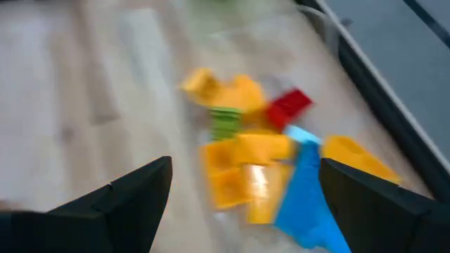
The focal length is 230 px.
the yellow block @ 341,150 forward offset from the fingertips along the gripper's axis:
3.9 inches
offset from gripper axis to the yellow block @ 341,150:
Right: 4.0 inches and down: 1.6 inches
